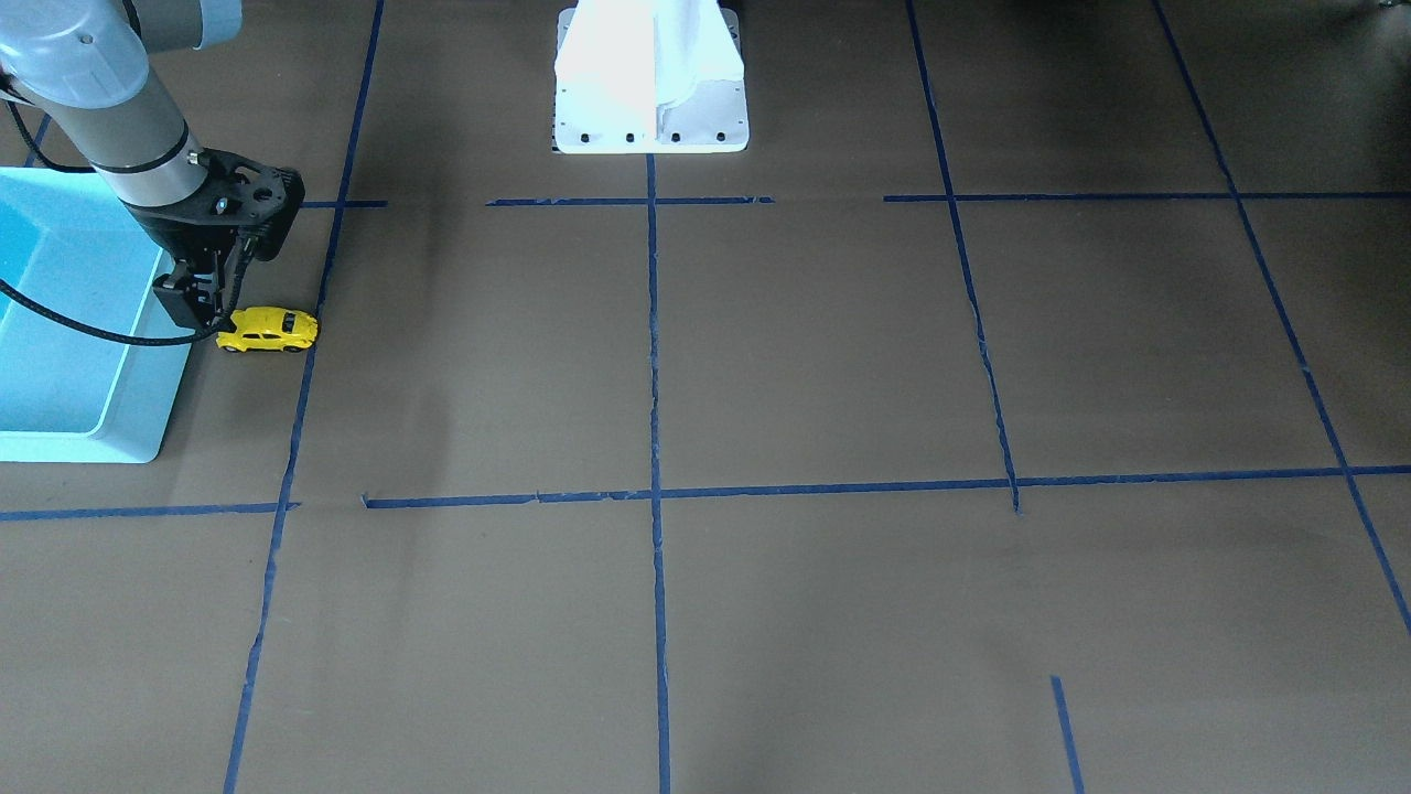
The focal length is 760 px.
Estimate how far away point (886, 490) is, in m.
0.848
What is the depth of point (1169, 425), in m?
0.893
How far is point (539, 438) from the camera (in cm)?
85.8
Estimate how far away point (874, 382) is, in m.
0.903
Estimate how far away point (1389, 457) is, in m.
0.890
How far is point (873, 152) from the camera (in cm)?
105.0
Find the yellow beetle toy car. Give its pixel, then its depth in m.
(261, 328), 0.852 m
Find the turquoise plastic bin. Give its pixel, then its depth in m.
(72, 245), 0.921 m
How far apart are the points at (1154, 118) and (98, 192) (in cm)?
137.7
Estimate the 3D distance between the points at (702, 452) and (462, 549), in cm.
27.6
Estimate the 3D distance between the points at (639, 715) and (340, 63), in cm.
95.9
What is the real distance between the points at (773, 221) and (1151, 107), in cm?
60.5
